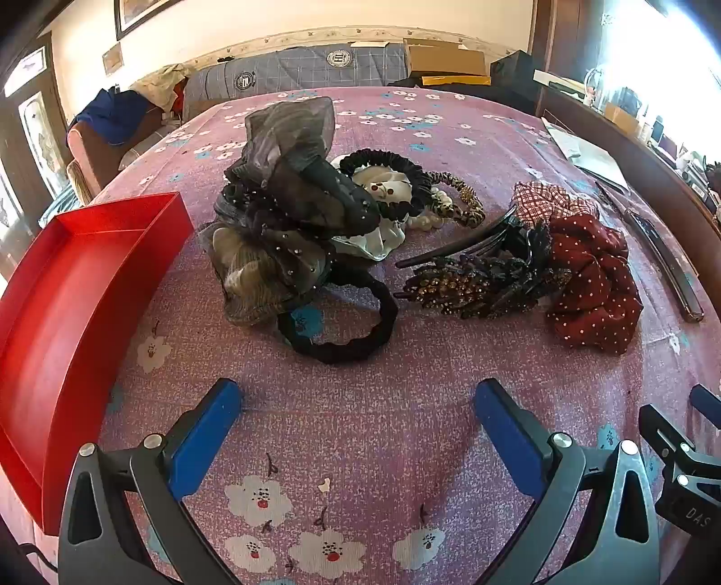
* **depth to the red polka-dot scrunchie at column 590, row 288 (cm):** 11.0
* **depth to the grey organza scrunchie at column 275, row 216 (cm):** 10.5
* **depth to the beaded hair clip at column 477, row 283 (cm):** 11.8
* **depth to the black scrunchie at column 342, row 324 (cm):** 13.2
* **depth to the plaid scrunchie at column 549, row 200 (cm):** 16.6
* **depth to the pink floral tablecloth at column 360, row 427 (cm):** 10.3
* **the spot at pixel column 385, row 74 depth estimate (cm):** 107.3
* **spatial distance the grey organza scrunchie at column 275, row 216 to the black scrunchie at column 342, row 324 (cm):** 5.9
